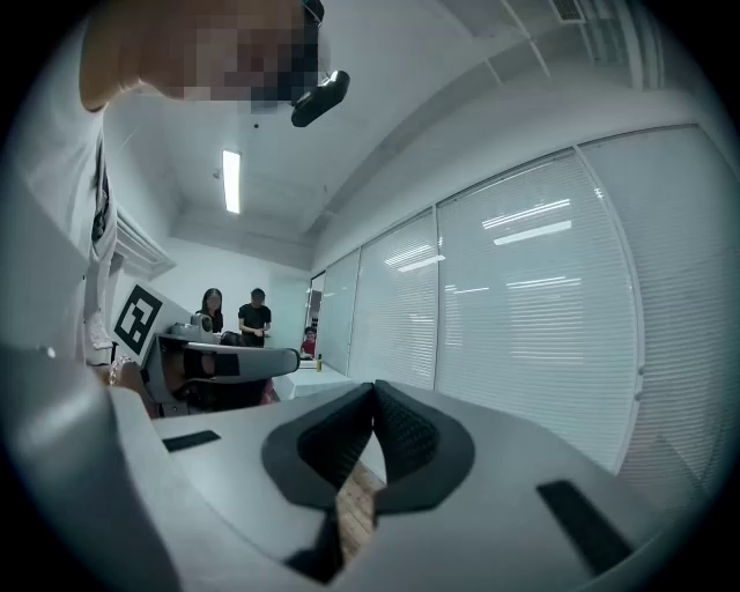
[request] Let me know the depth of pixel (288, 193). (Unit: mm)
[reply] Roughly 2611 mm.
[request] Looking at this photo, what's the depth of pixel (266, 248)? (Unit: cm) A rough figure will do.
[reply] About 328 cm from the camera.
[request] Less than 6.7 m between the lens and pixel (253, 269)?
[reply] yes
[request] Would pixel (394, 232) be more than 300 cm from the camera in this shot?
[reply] no
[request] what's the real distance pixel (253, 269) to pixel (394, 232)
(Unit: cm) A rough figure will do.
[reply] 294 cm or so.
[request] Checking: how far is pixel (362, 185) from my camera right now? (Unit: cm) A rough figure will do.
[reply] Around 250 cm.
